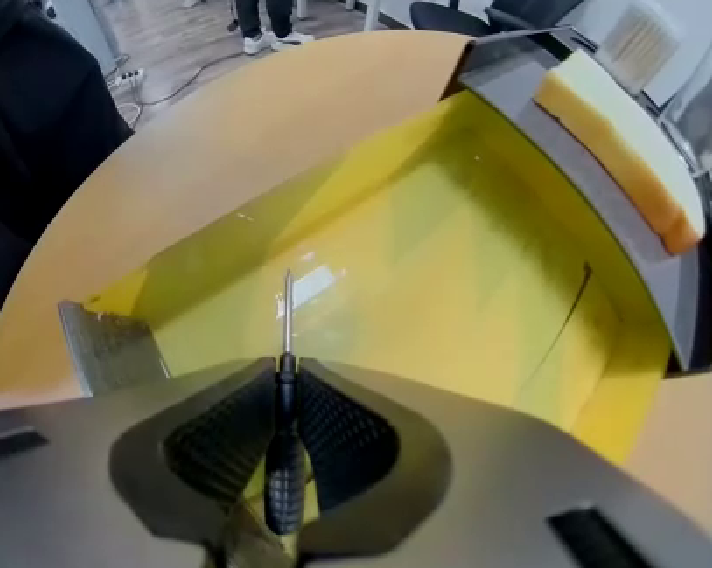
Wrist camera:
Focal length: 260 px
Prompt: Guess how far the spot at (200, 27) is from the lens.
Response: 111.0 centimetres

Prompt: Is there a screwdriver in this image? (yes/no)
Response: yes

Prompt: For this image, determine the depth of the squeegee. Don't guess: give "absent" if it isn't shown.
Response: absent

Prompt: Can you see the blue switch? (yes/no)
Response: no

